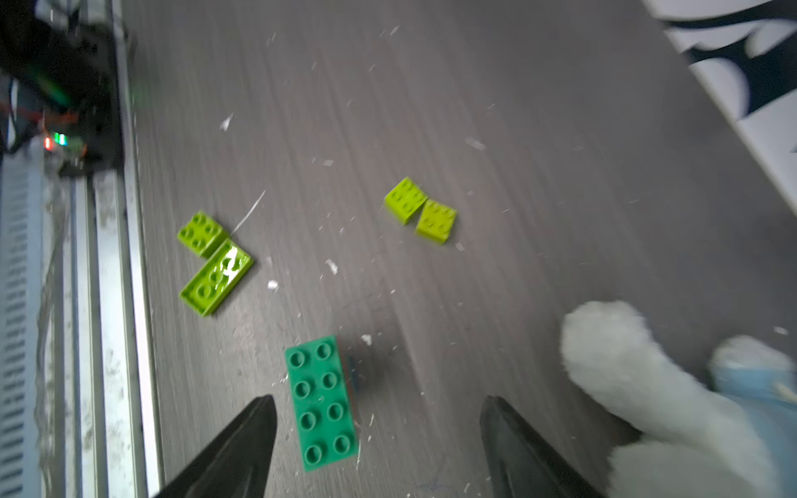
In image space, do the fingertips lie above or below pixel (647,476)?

above

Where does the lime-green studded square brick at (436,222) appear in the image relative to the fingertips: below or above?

above

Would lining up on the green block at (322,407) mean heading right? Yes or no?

no

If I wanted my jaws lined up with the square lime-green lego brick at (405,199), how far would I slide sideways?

right: 0.7 inches

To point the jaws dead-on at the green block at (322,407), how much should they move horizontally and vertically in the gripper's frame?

left: 1.4 inches, down: 2.4 inches

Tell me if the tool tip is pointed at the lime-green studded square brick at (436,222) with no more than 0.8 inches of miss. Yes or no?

no

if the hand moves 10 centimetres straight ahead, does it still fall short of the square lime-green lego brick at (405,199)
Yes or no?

yes

